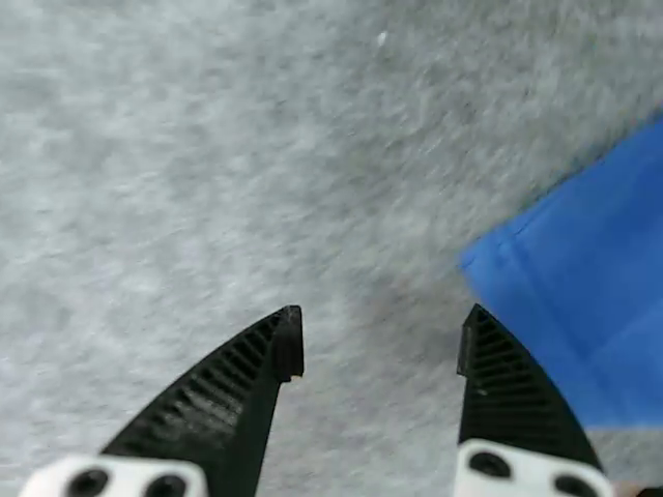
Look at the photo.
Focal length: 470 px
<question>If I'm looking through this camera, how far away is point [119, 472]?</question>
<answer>around 73mm</answer>
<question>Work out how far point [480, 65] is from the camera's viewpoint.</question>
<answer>around 134mm</answer>
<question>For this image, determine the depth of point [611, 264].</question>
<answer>around 150mm</answer>
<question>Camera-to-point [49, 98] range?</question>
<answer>around 141mm</answer>
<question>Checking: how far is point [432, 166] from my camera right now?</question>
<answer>around 146mm</answer>
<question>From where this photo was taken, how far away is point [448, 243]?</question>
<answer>around 157mm</answer>
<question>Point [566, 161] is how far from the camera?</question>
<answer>around 144mm</answer>
